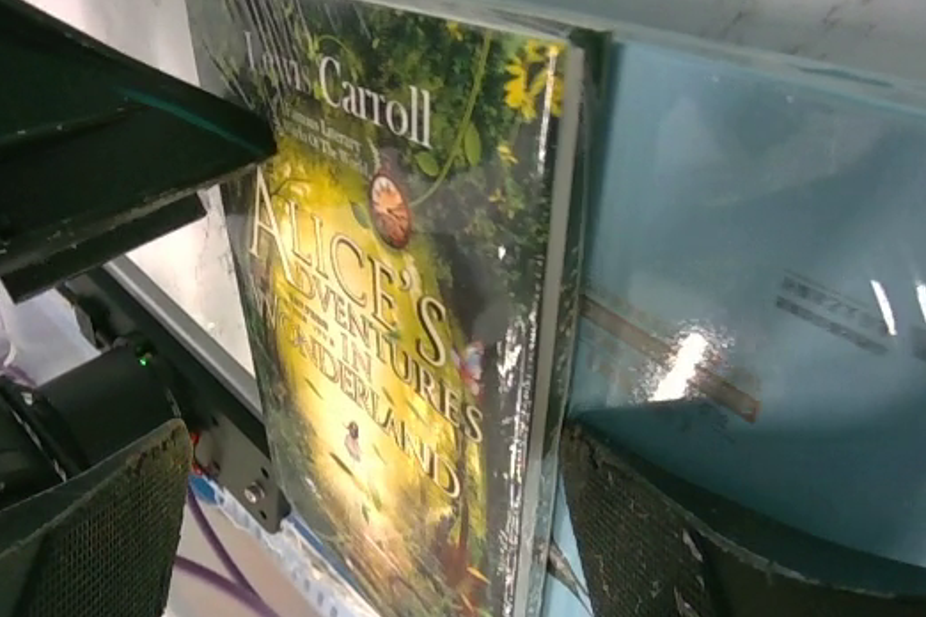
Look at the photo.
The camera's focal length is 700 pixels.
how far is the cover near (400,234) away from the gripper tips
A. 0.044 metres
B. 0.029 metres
A.
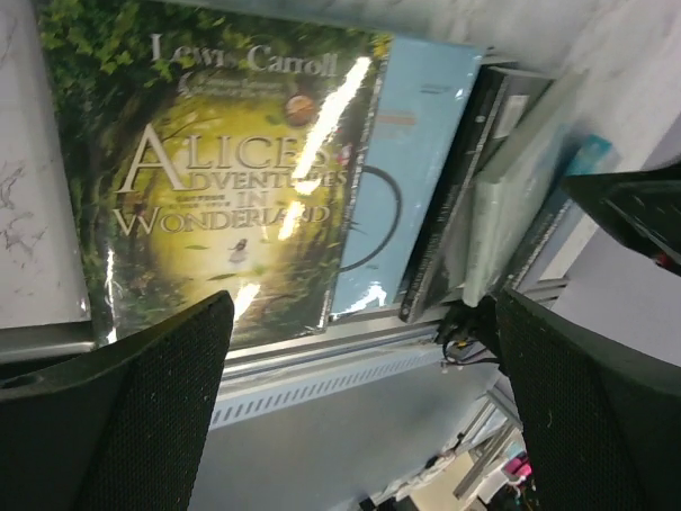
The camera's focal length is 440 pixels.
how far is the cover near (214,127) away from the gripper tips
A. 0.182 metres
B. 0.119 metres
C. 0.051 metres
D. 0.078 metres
B.
